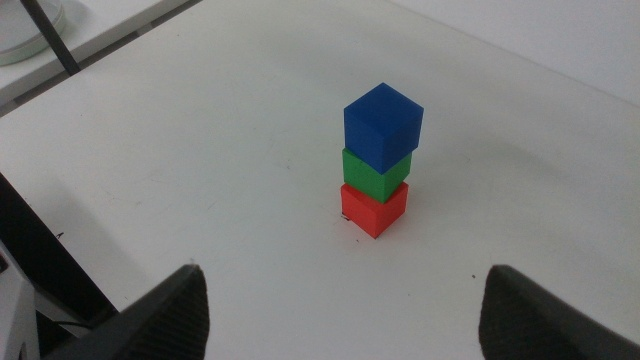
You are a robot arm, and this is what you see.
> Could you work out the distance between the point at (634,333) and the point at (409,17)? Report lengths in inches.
Approximately 21.0 in.
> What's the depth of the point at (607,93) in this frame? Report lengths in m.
Approximately 0.594 m.
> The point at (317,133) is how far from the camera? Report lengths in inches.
Approximately 22.9 in.
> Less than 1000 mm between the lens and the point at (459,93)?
Yes.
